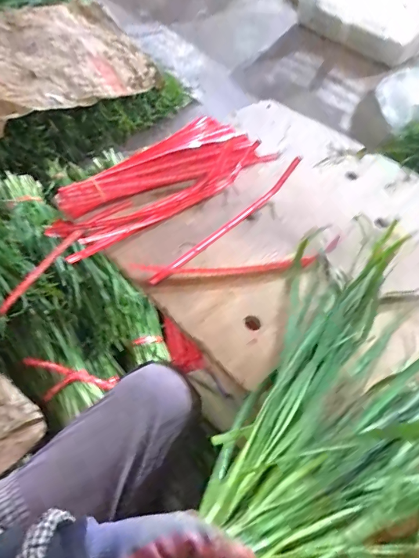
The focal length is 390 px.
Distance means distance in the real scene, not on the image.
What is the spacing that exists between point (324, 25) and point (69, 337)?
5.918 ft

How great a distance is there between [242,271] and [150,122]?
3.165ft

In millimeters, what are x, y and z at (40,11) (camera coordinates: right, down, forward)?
(-529, -839, 1230)

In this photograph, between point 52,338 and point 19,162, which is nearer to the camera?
point 52,338

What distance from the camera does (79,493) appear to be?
38.2 cm

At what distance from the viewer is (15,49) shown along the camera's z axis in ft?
3.777

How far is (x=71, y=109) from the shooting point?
105.6cm

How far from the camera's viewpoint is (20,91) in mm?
1042

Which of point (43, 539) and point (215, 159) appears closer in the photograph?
point (43, 539)

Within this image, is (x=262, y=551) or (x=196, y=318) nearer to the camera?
(x=262, y=551)

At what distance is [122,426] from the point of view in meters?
0.416

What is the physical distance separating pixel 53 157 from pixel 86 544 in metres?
1.009

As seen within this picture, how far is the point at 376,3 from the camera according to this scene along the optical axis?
1.620 metres

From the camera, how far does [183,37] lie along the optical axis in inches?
72.94

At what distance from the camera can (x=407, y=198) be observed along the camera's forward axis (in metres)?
0.651

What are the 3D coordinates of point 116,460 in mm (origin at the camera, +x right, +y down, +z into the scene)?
(-94, 184, 397)

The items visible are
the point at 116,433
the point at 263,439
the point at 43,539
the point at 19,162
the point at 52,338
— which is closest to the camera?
the point at 43,539

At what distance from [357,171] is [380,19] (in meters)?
1.395

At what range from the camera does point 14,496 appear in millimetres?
380

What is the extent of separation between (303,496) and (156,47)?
1.839 m

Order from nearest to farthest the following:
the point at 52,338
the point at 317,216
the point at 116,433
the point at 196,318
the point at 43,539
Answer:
the point at 43,539 → the point at 116,433 → the point at 196,318 → the point at 317,216 → the point at 52,338

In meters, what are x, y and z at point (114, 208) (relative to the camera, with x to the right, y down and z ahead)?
(-0.142, -0.105, 0.584)

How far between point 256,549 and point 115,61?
132.5 cm
